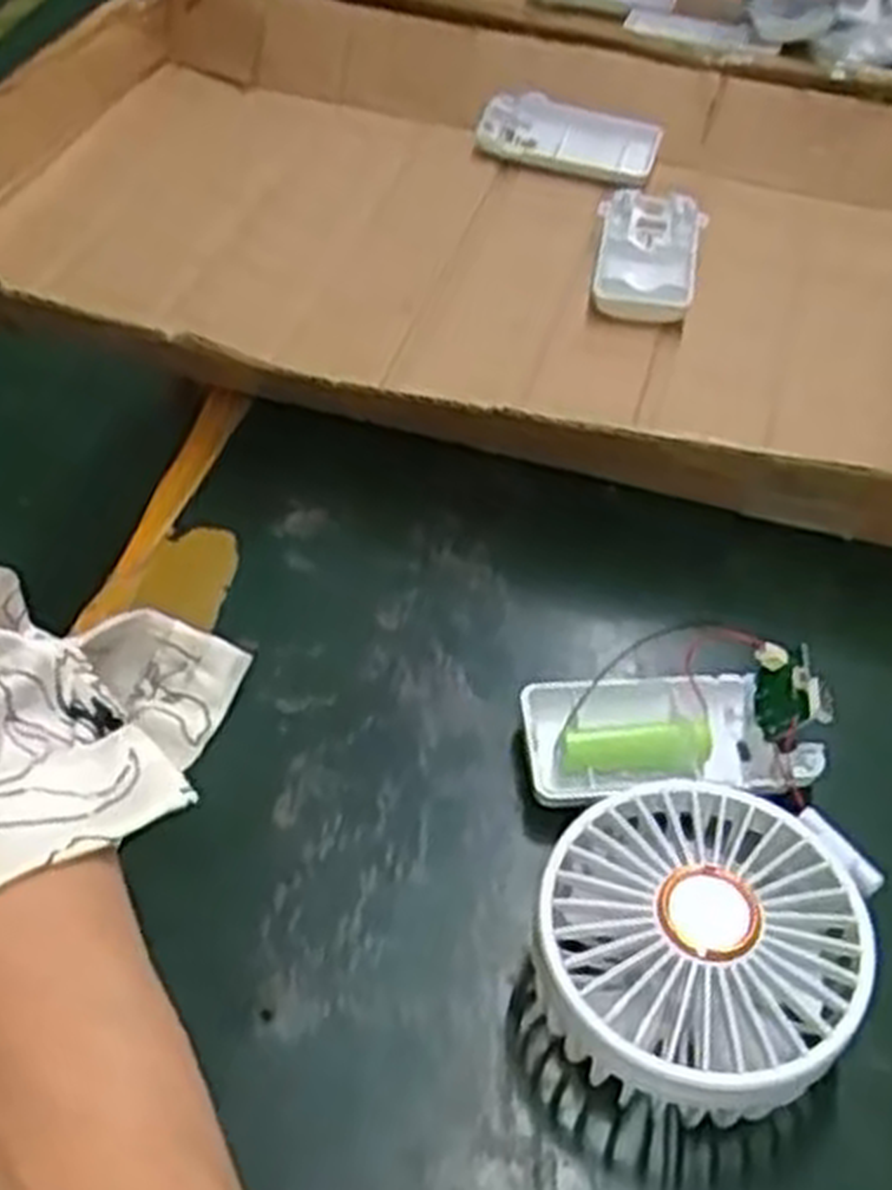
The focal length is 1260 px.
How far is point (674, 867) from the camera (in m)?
0.34
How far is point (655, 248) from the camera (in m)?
0.58
